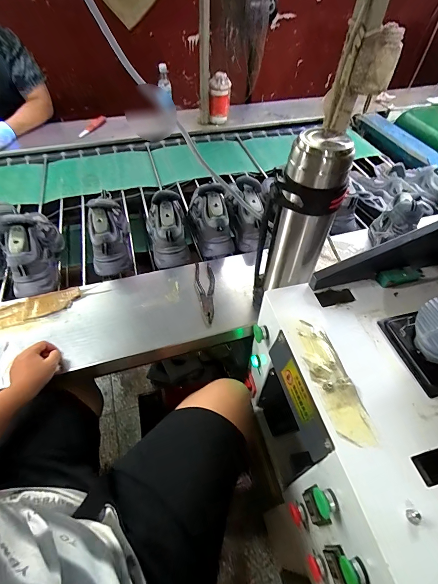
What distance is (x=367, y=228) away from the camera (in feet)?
3.35

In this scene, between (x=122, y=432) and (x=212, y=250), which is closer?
(x=212, y=250)

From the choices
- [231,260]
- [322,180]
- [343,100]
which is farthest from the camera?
[231,260]

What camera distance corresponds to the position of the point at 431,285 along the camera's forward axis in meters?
0.66

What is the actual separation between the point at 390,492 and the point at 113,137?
1.50 m

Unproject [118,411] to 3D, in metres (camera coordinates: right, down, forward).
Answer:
(-0.438, 0.522, 1.352)

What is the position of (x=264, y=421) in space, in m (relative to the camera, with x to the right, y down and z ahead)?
(0.130, 0.372, 0.890)

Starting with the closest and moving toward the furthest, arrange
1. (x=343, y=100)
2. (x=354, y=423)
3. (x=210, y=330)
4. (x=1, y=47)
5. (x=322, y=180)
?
(x=354, y=423) < (x=322, y=180) < (x=343, y=100) < (x=210, y=330) < (x=1, y=47)

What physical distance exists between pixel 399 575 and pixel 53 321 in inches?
30.17

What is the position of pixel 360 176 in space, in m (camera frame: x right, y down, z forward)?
(0.538, -0.440, 1.174)

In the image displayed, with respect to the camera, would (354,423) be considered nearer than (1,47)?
Yes

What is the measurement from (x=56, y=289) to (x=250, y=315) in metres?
0.52

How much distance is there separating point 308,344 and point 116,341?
0.43 meters

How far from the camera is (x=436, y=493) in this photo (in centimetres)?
40.8

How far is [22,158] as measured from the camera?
50.61 inches

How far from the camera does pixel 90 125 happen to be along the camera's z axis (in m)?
1.44

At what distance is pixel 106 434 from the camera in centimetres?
129.5

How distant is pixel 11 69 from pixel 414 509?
1804 mm

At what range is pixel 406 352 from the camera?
1.766 ft

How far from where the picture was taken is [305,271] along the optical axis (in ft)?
2.21

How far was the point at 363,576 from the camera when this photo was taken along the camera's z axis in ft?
1.36

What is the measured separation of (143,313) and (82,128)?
3.695ft

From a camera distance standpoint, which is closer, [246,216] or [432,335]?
[432,335]
